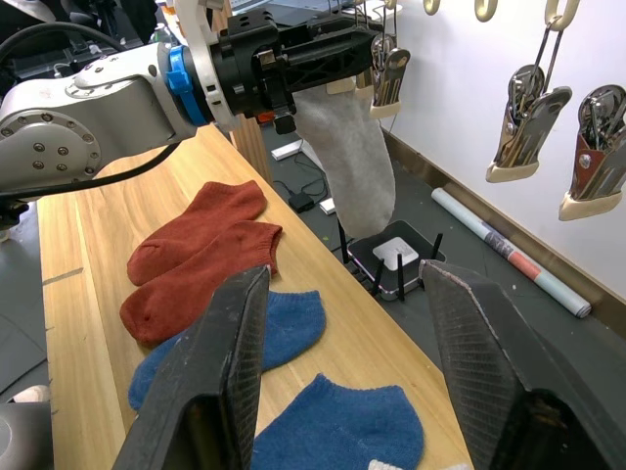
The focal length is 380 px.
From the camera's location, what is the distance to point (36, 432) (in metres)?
0.337

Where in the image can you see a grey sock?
[350, 157]

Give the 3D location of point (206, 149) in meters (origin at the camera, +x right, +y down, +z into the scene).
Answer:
(-0.172, -0.136, 0.621)

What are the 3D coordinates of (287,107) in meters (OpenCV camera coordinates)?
(-0.017, -0.082, 0.249)

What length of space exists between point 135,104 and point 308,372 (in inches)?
9.47

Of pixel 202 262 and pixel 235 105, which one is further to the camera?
pixel 202 262

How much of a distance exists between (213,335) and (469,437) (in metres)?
0.053

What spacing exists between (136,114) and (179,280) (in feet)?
0.679

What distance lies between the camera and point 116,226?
1.631ft

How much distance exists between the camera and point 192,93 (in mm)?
240

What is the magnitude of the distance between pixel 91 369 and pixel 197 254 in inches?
5.89

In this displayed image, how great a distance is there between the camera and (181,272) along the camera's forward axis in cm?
41.0

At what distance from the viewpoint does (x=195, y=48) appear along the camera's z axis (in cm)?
22.4

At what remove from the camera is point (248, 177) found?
538 millimetres

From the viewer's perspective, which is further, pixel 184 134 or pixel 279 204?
pixel 279 204

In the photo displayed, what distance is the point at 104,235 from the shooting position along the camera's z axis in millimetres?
487

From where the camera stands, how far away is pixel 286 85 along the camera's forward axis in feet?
0.779

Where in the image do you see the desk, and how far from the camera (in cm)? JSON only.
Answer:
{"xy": [99, 295], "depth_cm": 41.4}

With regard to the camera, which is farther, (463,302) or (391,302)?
(391,302)
